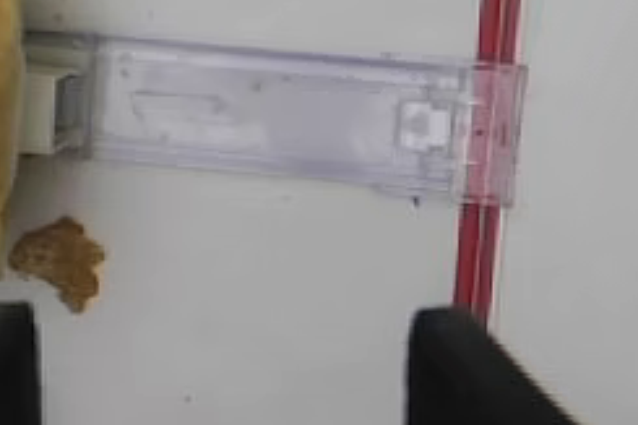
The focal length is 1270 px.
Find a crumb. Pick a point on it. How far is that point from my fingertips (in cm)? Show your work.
Where the fingertips would meet: at (223, 406), depth ≈ 11.9 cm
Crumb: at (58, 256), depth ≈ 35.2 cm
Ahead = object depth − fingertip depth = 35.2 − 11.9 = 23.3 cm
Right of the fingertips ≈ -4.6 cm
Down from the fingertips ≈ 2.3 cm
Total distance = √(ahead² + right² + down²) = √(23.3² + (-4.6)² + 2.3²) = 23.9 cm
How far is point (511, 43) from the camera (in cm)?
34.1
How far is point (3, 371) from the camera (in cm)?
10.2
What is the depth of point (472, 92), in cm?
34.2
